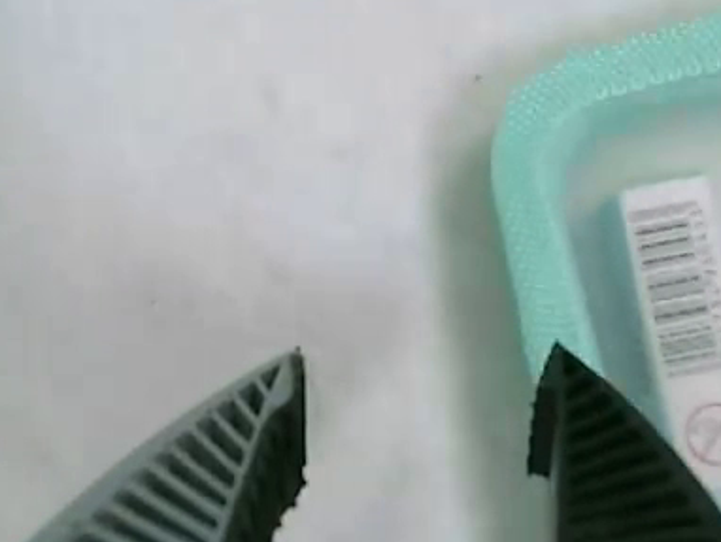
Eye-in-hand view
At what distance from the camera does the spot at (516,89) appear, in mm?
154 mm
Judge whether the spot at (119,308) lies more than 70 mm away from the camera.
yes
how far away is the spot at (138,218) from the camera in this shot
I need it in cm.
16.1 cm
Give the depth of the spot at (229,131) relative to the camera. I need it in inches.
6.3 in
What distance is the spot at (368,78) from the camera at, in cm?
15.7 cm
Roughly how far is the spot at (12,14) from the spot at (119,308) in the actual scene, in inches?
2.4 in
